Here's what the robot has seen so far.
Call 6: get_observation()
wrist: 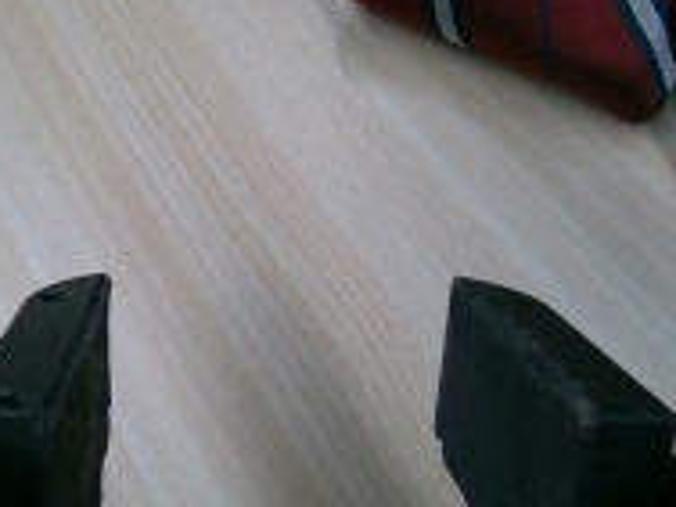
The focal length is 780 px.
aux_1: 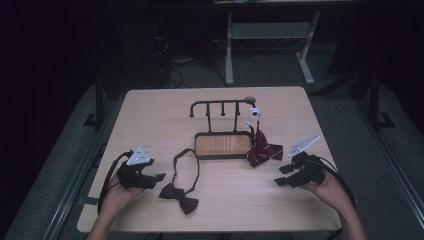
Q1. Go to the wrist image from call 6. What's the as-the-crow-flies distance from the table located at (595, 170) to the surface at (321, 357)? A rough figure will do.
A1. 6 centimetres.

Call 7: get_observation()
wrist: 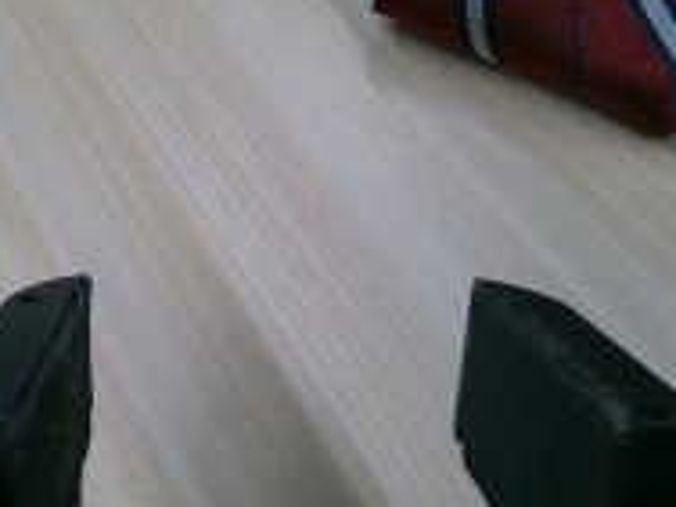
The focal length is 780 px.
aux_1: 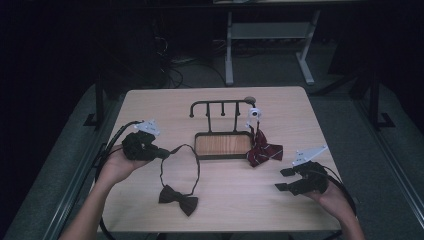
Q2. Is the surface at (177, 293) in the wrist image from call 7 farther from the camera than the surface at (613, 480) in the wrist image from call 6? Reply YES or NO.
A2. YES.

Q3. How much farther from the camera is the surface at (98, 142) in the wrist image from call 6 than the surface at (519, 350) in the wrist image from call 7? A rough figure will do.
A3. 8 centimetres.

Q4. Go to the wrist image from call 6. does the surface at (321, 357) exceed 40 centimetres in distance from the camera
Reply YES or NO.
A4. NO.

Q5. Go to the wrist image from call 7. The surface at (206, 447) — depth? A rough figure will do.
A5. 14 centimetres.

